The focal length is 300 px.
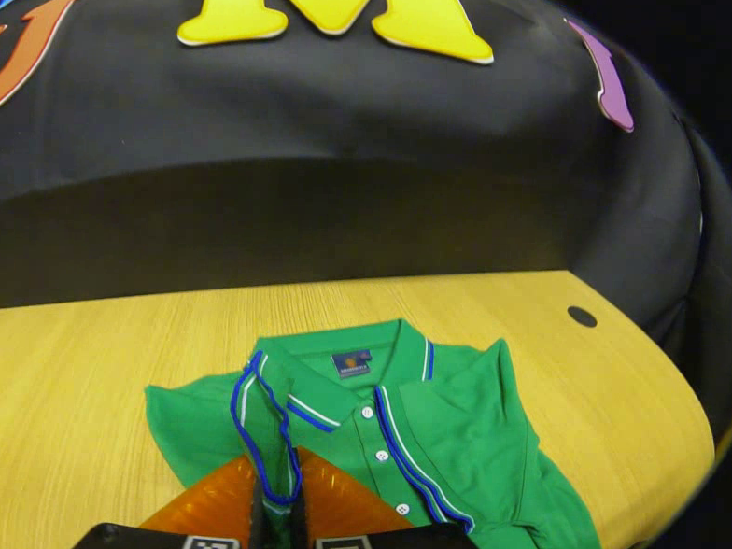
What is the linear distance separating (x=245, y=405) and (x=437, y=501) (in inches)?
5.27

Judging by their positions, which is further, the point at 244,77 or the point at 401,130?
the point at 401,130

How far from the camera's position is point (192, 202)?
0.758 ft

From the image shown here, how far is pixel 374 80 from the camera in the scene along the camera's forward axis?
0.220 m

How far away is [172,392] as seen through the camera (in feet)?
0.508

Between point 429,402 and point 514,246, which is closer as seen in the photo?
point 429,402

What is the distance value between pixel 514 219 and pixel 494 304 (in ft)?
0.444

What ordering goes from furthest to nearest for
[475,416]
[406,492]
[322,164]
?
[322,164], [475,416], [406,492]

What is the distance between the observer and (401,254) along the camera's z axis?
1.113 ft

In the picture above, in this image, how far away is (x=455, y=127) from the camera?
26.8 cm

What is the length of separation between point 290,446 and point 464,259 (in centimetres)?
32.1

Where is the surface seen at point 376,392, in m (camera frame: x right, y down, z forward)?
(0.010, 0.089, 0.187)

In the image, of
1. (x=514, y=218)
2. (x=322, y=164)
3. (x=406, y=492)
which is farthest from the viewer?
(x=514, y=218)

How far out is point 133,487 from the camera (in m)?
0.096

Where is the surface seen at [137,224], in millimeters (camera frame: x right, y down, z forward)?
(-213, -61, 221)

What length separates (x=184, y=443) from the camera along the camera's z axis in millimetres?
126

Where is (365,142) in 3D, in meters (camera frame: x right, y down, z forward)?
(0.006, -0.138, 0.252)

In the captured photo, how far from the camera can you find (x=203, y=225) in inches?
9.75

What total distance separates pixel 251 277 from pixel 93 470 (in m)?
0.260

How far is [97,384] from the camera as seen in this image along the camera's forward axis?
0.519 feet

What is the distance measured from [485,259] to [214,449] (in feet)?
1.269

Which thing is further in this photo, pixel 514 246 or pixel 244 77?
pixel 514 246

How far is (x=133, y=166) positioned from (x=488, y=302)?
1.341 feet
